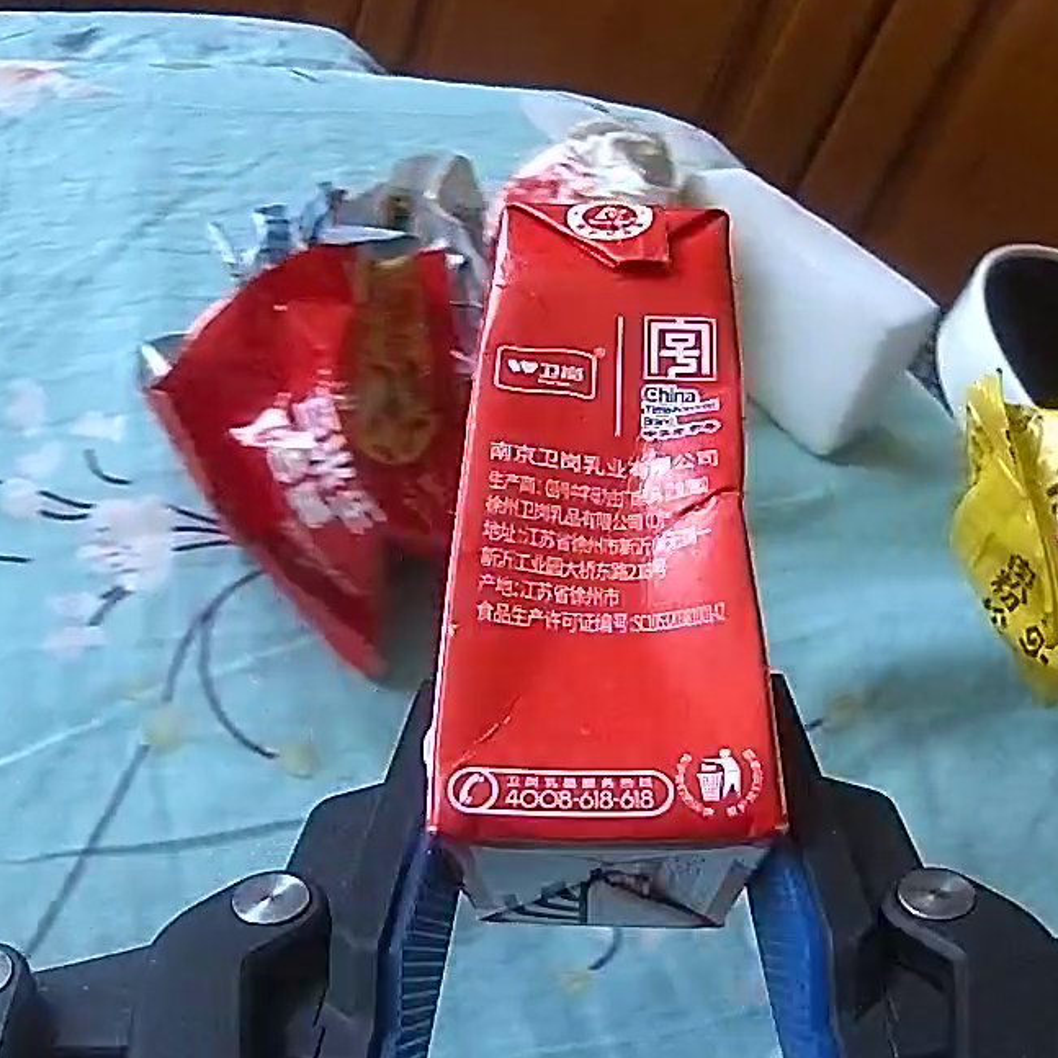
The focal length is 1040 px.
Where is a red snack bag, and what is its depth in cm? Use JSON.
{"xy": [309, 404], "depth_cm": 19.6}
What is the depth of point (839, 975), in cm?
7.3
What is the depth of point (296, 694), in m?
0.213
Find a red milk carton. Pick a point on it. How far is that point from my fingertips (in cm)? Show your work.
Where the fingertips would meet: at (605, 698), depth ≈ 13.1 cm
Red milk carton: at (600, 707), depth ≈ 9.2 cm
Ahead = object depth - fingertip depth = 9.2 - 13.1 = -3.9 cm
Right of the fingertips ≈ 0.0 cm
Down from the fingertips ≈ -0.9 cm
Straight-line distance = sqrt(ahead^2 + right^2 + down^2) = sqrt((-3.9)^2 + 0.0^2 + (-0.9)^2) = 4.0 cm
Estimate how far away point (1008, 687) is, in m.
0.282
